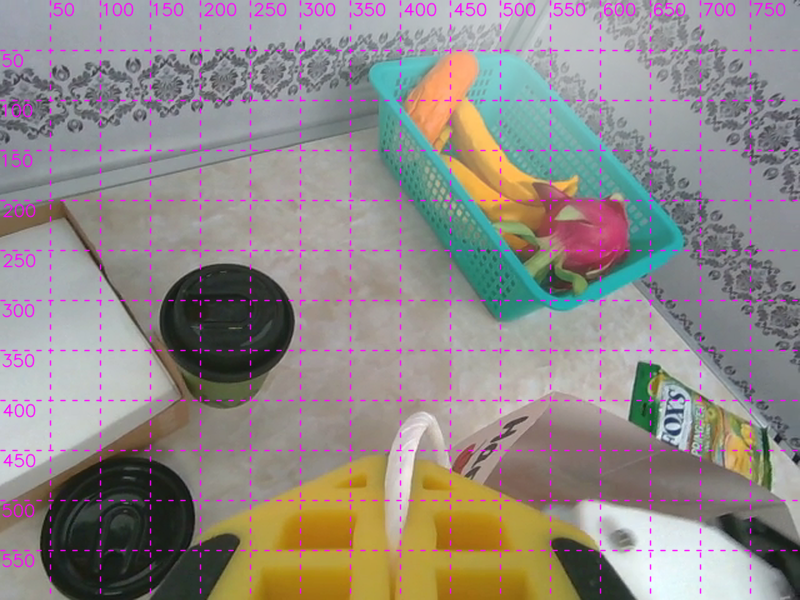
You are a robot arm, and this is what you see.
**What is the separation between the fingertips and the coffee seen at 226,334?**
25.2 cm

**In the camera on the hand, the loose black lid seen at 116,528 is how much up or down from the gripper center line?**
20.9 cm down

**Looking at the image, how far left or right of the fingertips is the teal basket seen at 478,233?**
8.2 cm to the right

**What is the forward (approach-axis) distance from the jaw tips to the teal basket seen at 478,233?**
40.4 cm

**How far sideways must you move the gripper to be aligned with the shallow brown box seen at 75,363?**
23.5 cm to the left

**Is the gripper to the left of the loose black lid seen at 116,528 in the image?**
no

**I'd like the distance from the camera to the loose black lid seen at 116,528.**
33.0 cm

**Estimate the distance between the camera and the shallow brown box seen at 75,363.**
35.8 cm

